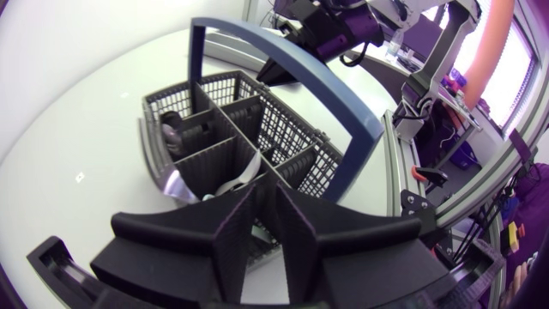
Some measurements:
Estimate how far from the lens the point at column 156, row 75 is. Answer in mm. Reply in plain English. In this image, the depth of the point at column 156, row 75 is roughly 444mm.
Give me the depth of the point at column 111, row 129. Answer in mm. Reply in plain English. The point at column 111, row 129 has a depth from the camera of 296mm.
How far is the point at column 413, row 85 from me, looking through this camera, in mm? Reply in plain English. The point at column 413, row 85 sits 331mm from the camera.
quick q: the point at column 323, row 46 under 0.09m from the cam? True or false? false
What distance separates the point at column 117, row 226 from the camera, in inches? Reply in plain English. The distance between the lens and the point at column 117, row 226 is 1.4in.
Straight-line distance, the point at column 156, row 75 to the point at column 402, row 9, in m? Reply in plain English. The straight-line distance between the point at column 156, row 75 and the point at column 402, row 9 is 0.553m.
